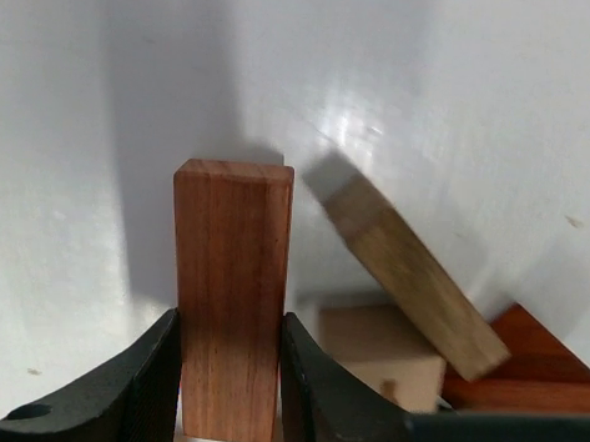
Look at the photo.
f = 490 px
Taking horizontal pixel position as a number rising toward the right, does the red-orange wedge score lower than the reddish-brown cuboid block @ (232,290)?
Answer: no
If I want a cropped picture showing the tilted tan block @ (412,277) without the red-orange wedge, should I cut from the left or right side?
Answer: right
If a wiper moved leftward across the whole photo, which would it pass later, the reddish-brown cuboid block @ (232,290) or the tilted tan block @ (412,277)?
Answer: the reddish-brown cuboid block
